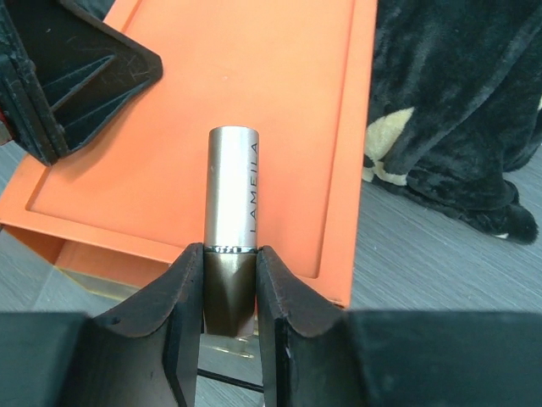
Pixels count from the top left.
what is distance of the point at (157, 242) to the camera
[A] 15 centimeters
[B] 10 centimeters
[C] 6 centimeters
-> A
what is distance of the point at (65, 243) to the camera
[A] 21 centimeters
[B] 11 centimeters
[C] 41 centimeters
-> A
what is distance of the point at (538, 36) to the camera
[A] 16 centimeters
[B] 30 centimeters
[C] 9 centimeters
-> B
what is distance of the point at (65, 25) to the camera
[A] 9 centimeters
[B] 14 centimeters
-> B
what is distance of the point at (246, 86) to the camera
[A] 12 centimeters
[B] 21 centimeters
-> B
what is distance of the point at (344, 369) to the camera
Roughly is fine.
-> 4 centimeters
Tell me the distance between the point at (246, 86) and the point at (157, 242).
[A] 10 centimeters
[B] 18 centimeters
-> A
